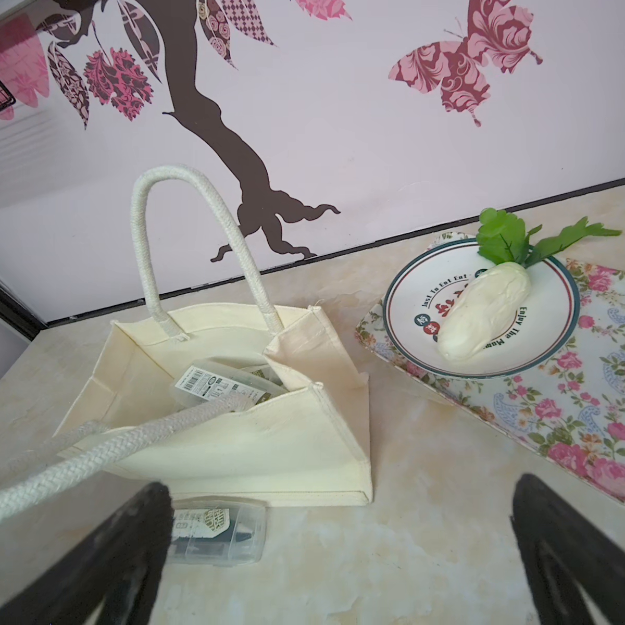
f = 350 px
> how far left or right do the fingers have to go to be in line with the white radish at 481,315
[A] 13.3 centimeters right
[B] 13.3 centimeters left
[A] 13.3 centimeters right
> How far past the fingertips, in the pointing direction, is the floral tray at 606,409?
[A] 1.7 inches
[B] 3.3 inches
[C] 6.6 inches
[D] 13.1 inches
[C] 6.6 inches
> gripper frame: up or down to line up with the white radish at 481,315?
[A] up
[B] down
[B] down
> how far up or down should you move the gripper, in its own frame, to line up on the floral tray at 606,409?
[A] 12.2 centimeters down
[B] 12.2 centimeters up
[A] 12.2 centimeters down
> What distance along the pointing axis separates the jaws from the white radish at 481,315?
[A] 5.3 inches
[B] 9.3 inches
[B] 9.3 inches
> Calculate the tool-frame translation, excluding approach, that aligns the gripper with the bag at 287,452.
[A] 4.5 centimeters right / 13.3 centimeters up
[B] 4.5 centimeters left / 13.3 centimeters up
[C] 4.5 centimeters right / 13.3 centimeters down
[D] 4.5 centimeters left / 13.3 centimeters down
[D] 4.5 centimeters left / 13.3 centimeters down
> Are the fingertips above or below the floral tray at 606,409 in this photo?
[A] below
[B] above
[A] below
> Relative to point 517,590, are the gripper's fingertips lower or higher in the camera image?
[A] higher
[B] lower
[A] higher
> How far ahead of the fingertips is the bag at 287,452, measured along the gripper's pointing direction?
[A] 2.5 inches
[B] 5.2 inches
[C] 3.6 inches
[B] 5.2 inches
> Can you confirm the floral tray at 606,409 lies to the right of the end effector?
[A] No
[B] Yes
[B] Yes
